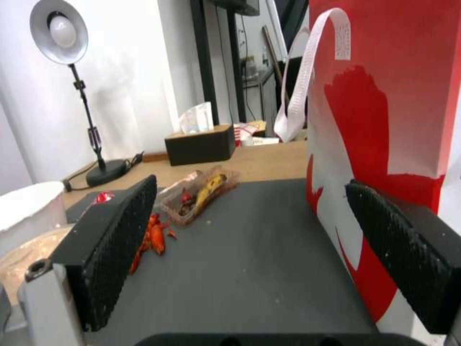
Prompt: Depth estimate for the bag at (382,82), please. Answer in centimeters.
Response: 18.5 cm

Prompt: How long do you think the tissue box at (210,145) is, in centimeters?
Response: 23.7 cm

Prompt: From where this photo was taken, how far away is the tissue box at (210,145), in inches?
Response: 30.6 in

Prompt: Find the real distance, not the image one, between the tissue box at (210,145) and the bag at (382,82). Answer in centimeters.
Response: 62.1 cm

